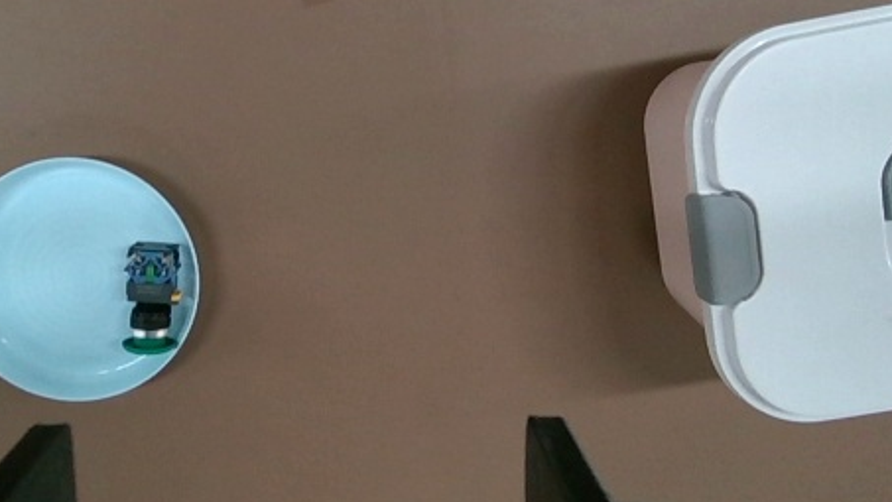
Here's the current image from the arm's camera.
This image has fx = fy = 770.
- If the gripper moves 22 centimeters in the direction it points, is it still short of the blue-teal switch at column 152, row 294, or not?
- Yes
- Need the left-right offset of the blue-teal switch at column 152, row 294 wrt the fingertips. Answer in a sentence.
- The side-to-side move that centers the gripper on the blue-teal switch at column 152, row 294 is 13.5 centimeters left.
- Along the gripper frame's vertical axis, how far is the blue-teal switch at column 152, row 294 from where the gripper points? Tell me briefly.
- Go 7.9 centimeters down.
